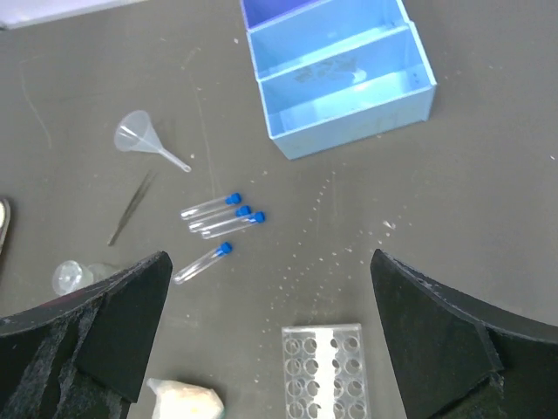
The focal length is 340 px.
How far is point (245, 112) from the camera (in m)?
0.464
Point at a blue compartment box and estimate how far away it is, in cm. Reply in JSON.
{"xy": [340, 78], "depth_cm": 40.1}
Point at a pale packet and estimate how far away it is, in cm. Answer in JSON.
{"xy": [184, 402], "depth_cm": 35.4}
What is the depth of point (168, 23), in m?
0.560
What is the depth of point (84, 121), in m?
0.559
